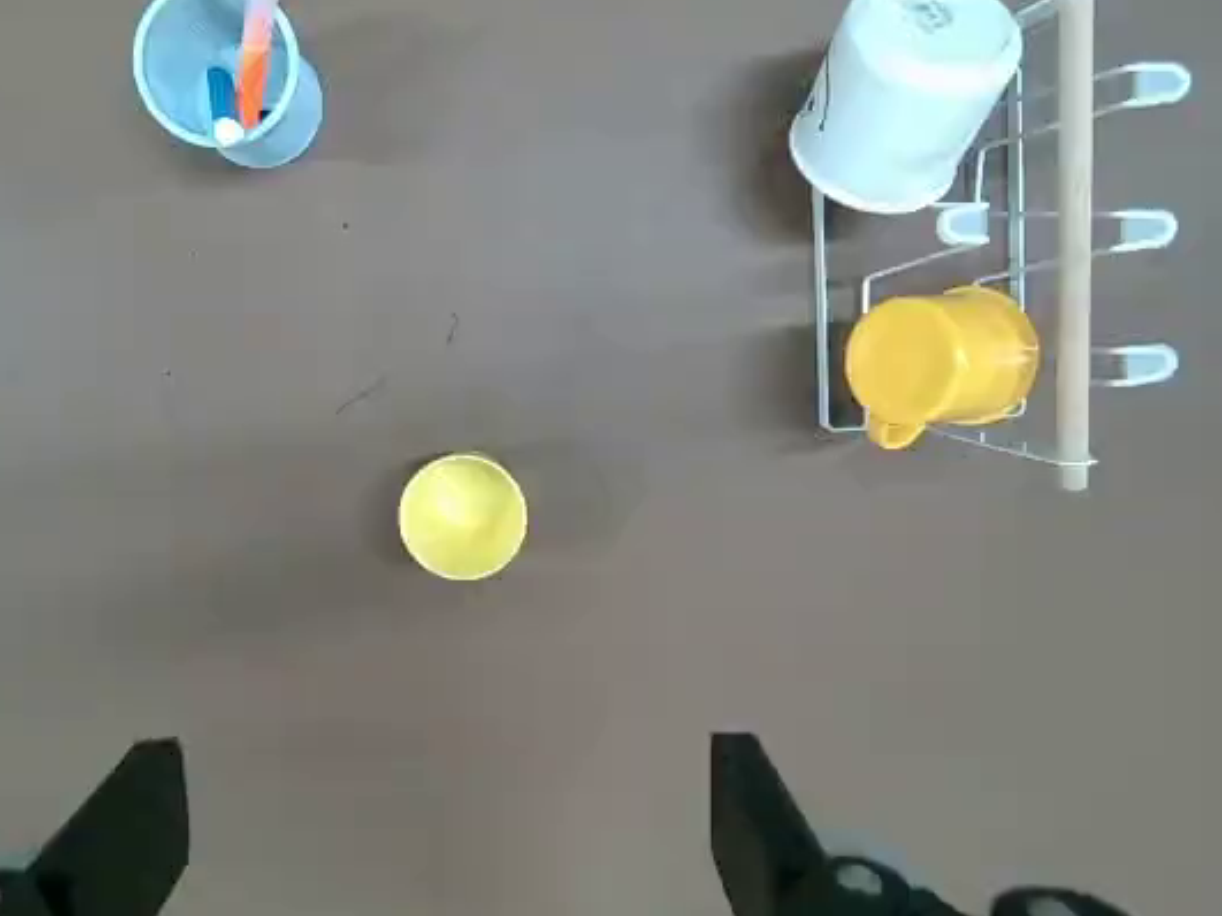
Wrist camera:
How much jaw opening does the yellow cup at (461, 516) require? Use inches. 3.3 in
